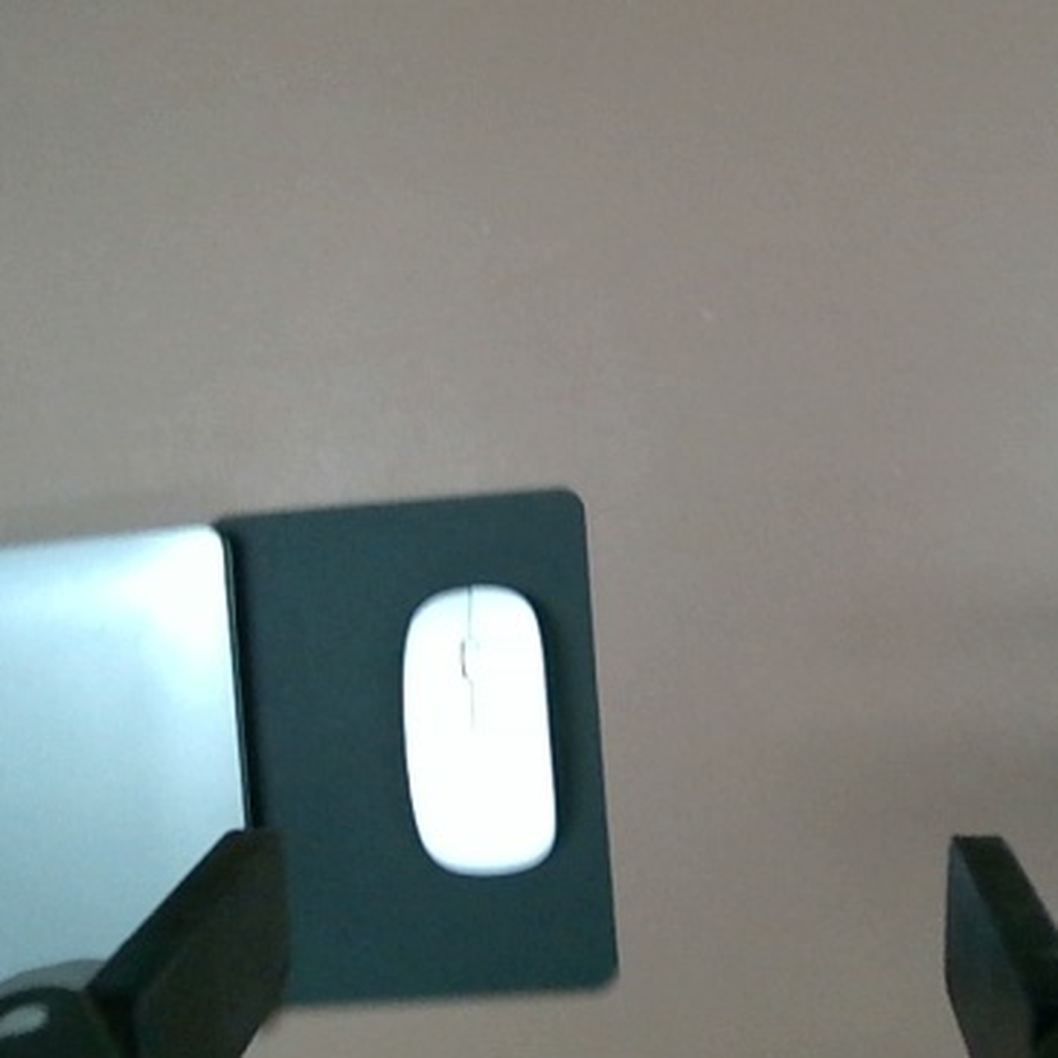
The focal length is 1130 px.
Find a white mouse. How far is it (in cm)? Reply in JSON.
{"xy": [481, 748], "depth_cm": 45.8}
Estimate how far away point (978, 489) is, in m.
0.468
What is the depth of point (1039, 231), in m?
0.474
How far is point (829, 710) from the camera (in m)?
0.463
